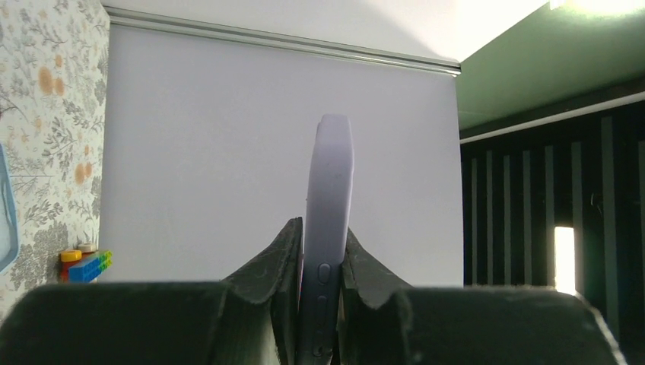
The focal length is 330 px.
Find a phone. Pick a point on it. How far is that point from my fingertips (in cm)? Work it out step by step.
Where the fingertips would meet: pixel (319, 227), depth ≈ 14.9 cm
Phone: pixel (332, 159), depth ≈ 9.6 cm
Forward = object depth − fingertip depth = 9.6 − 14.9 = -5.3 cm
Right of the fingertips ≈ 0.5 cm
Down from the fingertips ≈ -2.6 cm
Straight-line distance = √(forward² + right² + down²) = √((-5.3)² + 0.5² + (-2.6)²) = 5.9 cm
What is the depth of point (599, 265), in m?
1.653
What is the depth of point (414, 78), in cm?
96.2
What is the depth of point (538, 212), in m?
1.997
